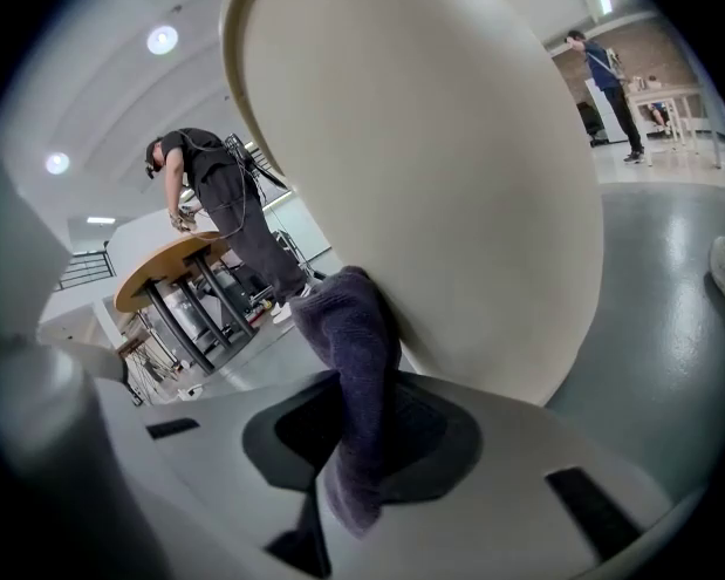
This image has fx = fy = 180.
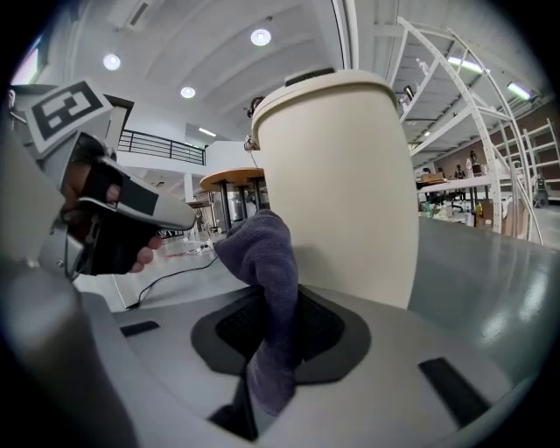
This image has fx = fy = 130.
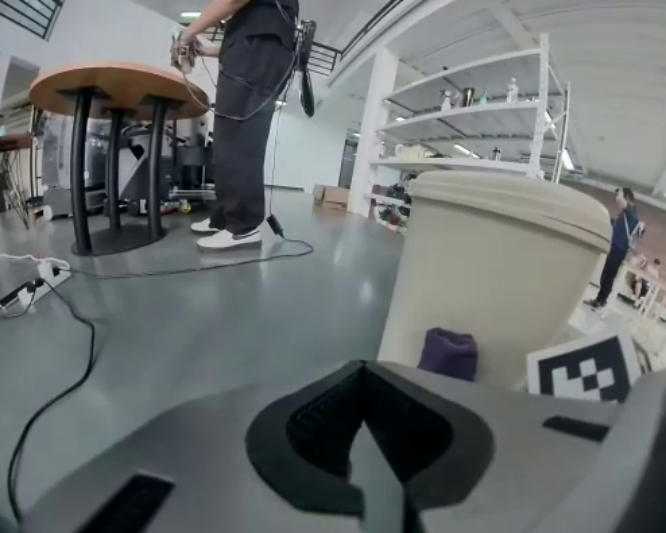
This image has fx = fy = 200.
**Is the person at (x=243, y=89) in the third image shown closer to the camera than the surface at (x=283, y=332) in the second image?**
no

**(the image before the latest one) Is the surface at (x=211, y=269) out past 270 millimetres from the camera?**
yes

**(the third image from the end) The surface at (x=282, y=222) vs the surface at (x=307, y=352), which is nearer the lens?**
surface at (x=307, y=352)

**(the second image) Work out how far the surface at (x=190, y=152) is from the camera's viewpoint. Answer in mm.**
4572

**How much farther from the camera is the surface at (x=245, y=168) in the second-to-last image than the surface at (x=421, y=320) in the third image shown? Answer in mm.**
934

